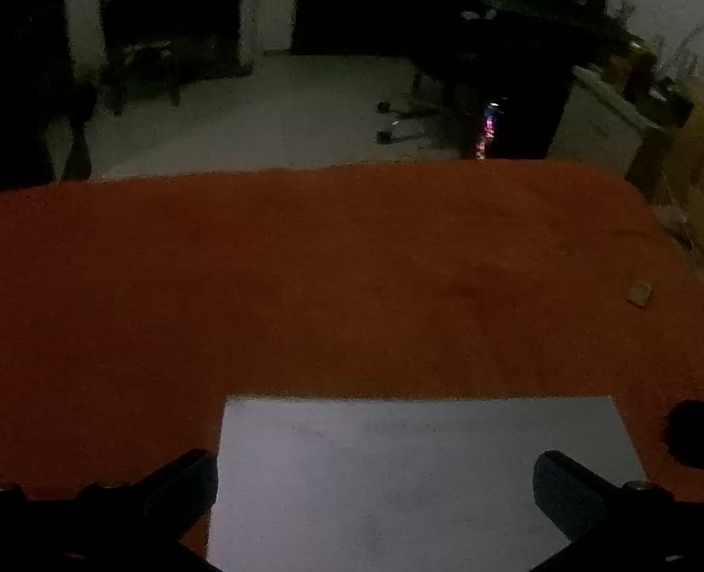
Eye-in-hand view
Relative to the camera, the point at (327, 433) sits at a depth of 0.342 m.
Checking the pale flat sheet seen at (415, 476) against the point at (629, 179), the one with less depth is the pale flat sheet seen at (415, 476).
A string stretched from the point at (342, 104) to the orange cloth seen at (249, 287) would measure 1.967 m.
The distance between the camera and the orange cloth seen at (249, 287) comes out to 0.655 m.
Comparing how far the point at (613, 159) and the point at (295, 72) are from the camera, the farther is the point at (295, 72).
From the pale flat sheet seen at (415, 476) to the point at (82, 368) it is 0.417 m.
